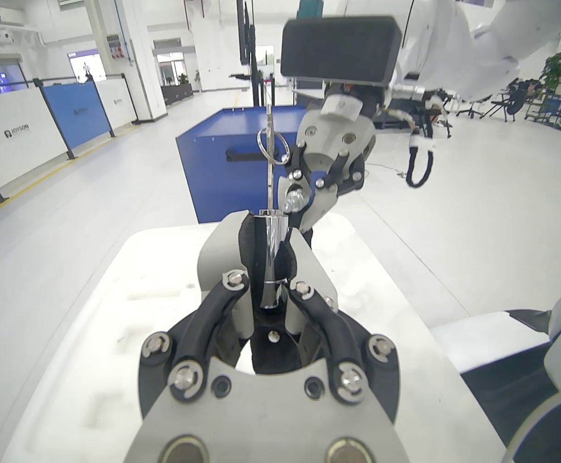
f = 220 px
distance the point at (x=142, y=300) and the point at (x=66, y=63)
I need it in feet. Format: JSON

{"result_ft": 20.9}

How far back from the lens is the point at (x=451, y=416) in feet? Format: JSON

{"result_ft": 0.8}

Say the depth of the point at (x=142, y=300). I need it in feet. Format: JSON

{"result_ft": 1.2}

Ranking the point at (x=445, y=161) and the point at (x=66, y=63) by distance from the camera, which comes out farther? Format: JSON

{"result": "point at (x=66, y=63)"}

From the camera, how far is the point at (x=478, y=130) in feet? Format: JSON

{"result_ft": 13.3}

